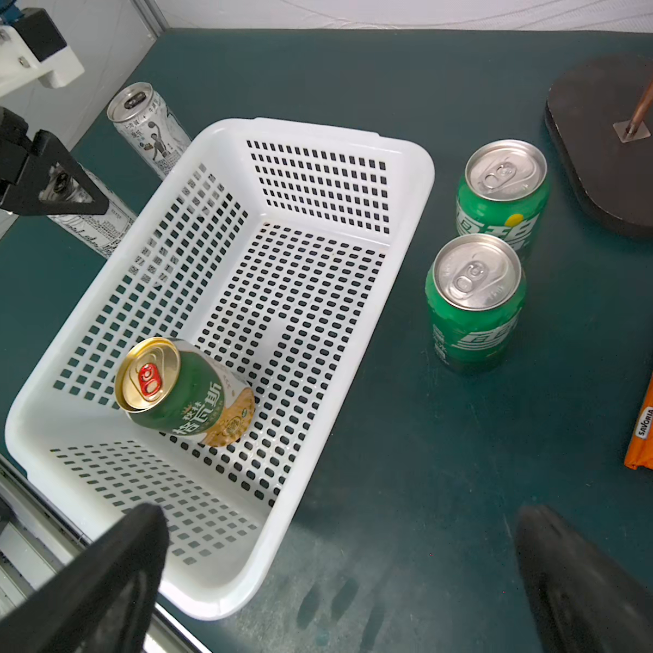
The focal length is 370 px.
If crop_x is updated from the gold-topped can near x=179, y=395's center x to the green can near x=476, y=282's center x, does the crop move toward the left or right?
Right.
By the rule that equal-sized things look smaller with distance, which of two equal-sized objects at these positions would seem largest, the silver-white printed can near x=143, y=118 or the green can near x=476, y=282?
The green can.
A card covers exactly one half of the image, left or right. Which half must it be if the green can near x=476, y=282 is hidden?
Right.
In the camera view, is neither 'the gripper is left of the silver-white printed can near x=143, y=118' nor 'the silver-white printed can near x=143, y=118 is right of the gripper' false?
No.
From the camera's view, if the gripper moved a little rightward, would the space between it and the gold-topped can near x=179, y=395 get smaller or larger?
Larger.
